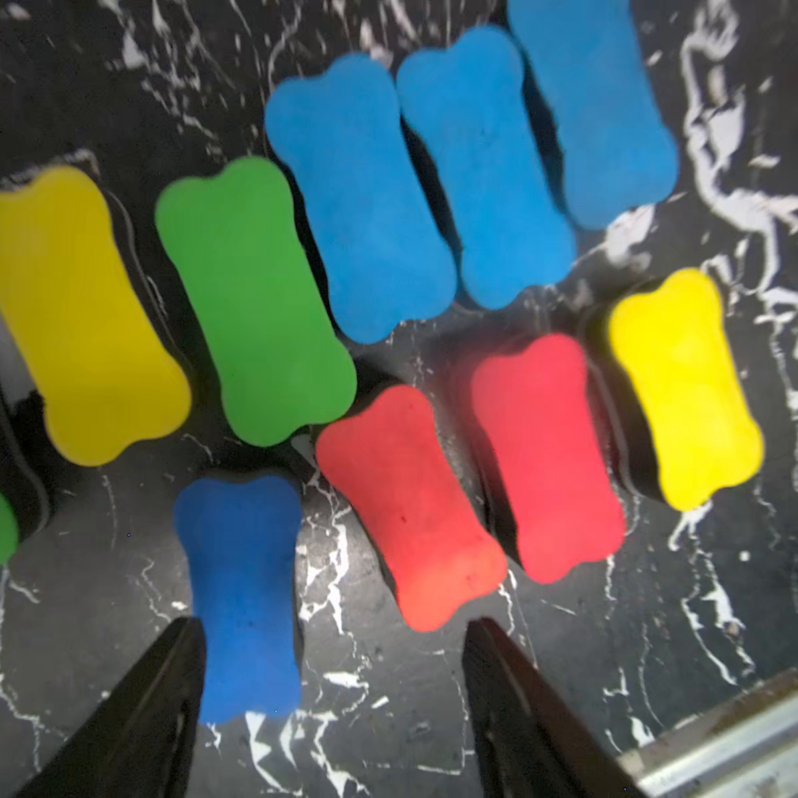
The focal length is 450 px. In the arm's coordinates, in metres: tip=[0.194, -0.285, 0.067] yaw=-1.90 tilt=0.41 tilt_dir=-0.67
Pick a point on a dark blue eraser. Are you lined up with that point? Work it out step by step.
Dark blue eraser: pixel (241, 594)
Spot straight below the gripper: (313, 533)
Gap right in the image ≈ -0.023 m
Gap up in the image ≈ -0.008 m
Image right, in the arm's axes = (cos(yaw), sin(yaw)) = (cos(-1.90), sin(-1.90)) = (-0.323, -0.946)
Image up, in the arm's axes = (-sin(yaw), cos(yaw)) = (0.946, -0.323)
Move = gap right · image right + gap up · image up = -0.023 · (-0.323, -0.946) + (-0.008) · (0.946, -0.323) = (0.000, 0.024) m
New position = tip + move = (0.194, -0.285) + (0.000, 0.024) = (0.194, -0.261) m
Length of the move = √(0.000² + 0.024²) = 0.024 m
Lined up (within 0.02 m)? 0.024 ≥ 0.02, so no
